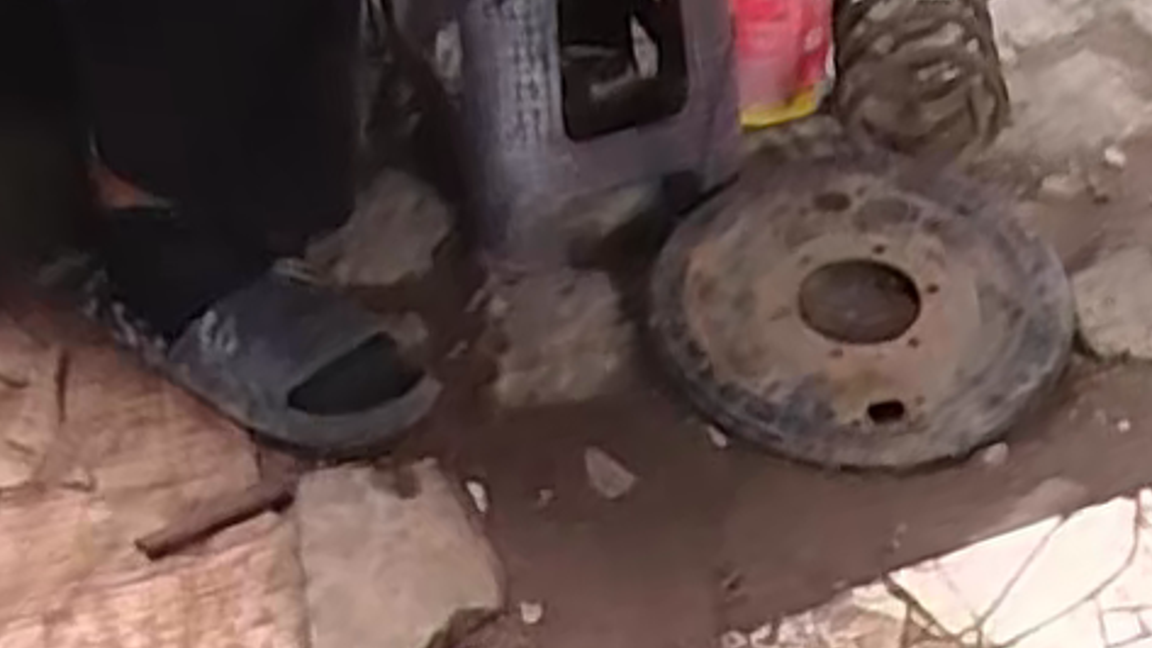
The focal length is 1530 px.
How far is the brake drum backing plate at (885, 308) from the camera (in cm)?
116.9
